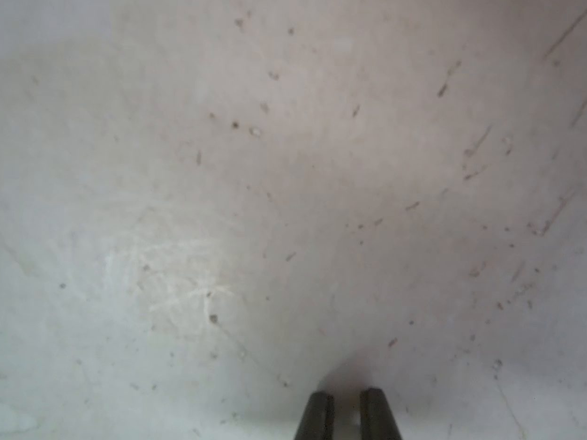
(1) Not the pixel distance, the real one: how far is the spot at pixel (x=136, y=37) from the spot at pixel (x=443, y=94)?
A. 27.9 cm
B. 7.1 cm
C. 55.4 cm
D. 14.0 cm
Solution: B.
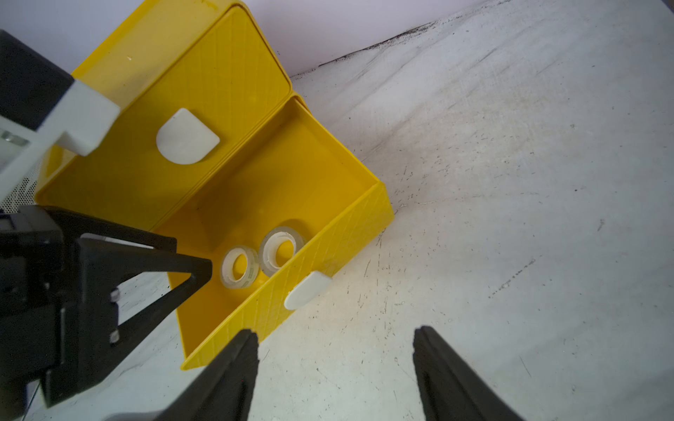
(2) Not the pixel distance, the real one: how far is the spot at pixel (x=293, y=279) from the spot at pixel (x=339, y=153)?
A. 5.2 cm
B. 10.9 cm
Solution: B.
